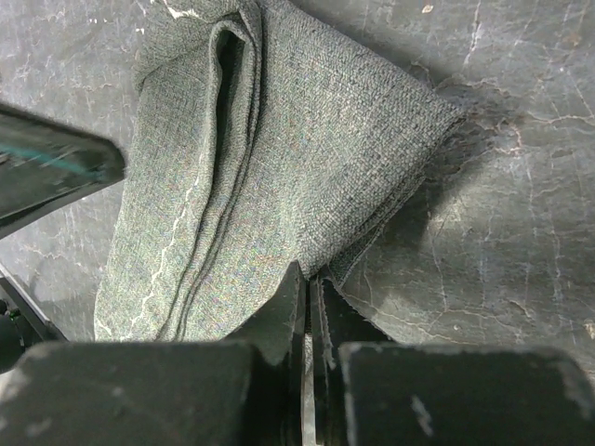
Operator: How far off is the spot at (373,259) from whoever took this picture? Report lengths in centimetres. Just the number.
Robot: 15.5
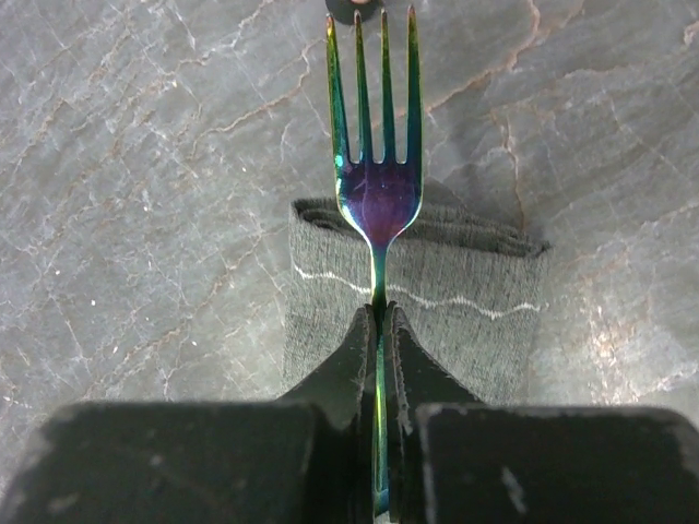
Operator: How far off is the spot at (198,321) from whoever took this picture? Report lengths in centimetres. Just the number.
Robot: 24.1
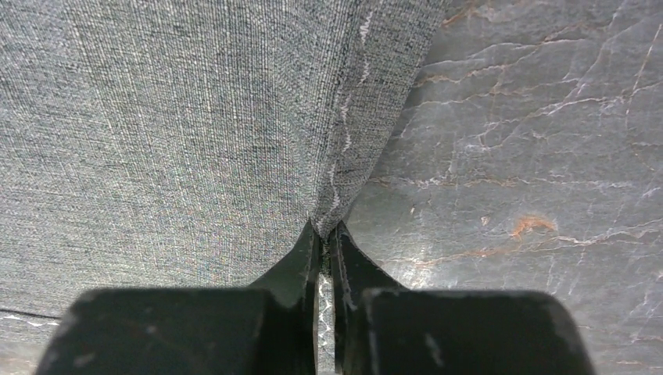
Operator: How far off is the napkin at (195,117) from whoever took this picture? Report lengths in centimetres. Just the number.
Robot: 12.3
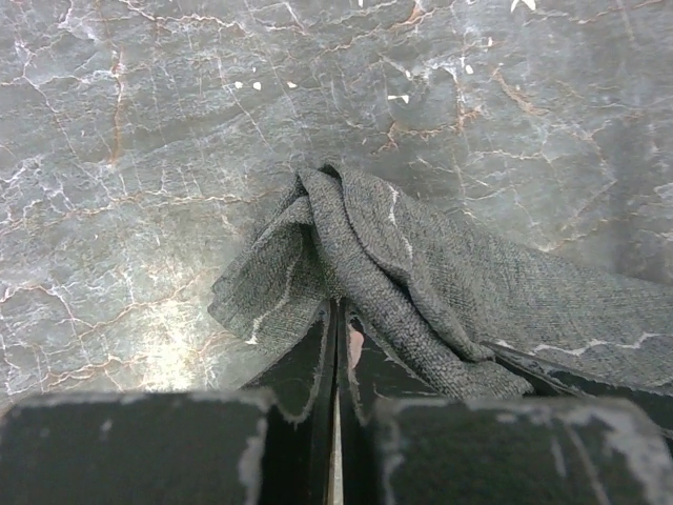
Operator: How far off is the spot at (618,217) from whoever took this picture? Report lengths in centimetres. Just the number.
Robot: 20.5
